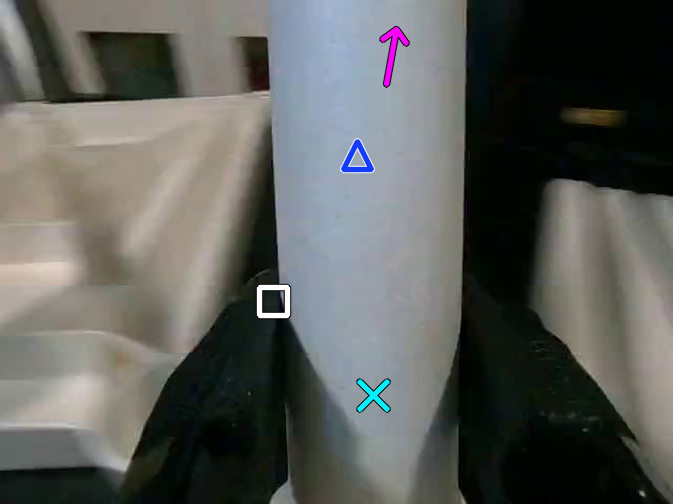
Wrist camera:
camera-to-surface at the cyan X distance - 7.8 cm
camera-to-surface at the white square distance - 8.6 cm
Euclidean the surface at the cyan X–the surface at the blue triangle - 4.4 cm
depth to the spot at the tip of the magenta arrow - 6.8 cm
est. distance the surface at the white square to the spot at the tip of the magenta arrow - 5.5 cm
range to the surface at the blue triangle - 7.1 cm
